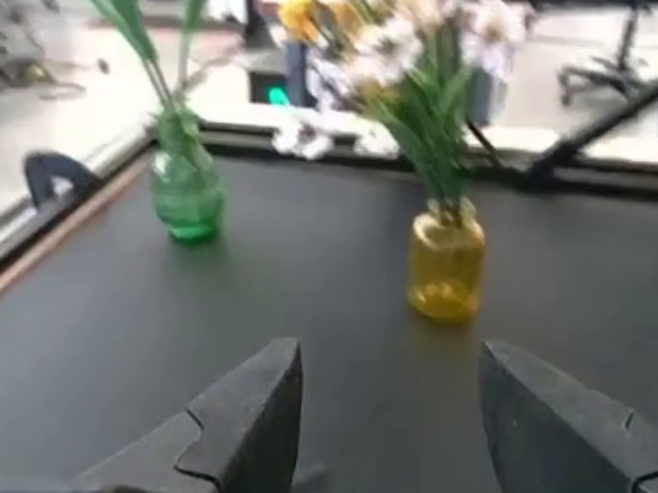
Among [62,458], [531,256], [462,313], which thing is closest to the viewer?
[62,458]

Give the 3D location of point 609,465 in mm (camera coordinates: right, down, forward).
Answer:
(31, 24, 61)

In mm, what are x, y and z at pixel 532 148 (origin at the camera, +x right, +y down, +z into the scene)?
(263, -127, 738)

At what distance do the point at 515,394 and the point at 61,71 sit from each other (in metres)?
4.94

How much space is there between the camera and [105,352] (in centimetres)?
48.0

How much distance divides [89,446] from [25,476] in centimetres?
4.2

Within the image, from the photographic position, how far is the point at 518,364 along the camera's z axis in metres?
0.09

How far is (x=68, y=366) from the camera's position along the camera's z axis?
467 mm

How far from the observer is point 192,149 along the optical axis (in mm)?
580

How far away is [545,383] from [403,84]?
323mm

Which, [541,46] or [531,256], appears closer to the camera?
[531,256]

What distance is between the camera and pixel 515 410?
0.08m

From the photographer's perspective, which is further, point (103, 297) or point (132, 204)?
point (132, 204)

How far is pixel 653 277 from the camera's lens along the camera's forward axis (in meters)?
0.55

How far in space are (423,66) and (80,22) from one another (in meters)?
5.89

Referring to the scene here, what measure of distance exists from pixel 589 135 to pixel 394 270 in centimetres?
29.2

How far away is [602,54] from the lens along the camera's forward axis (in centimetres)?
404.9

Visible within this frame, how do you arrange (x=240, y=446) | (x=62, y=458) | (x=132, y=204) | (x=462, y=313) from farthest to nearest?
1. (x=132, y=204)
2. (x=462, y=313)
3. (x=62, y=458)
4. (x=240, y=446)

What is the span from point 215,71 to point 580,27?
2925mm

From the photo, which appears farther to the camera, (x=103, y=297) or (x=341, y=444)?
(x=103, y=297)

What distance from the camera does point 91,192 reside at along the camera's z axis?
70.2 cm

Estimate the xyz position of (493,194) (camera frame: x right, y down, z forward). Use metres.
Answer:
(0.200, -0.063, 0.695)

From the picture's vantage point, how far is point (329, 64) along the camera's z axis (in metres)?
0.34
